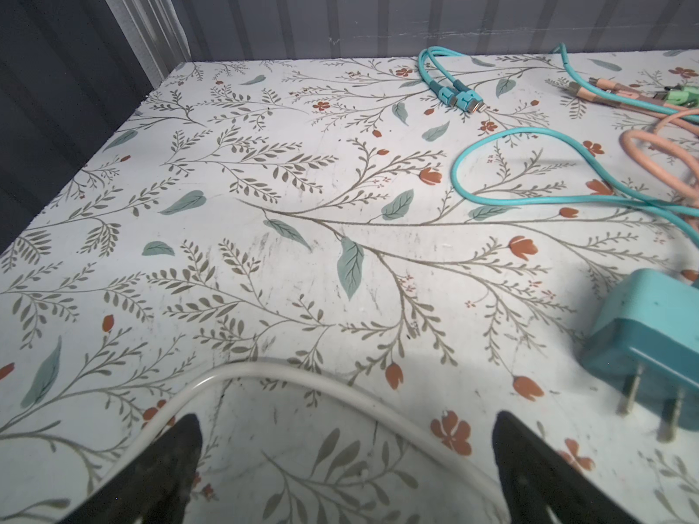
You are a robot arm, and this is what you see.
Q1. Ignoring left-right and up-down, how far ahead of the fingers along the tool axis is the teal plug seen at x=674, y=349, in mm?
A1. 19 mm

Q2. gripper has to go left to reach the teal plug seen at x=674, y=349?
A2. no

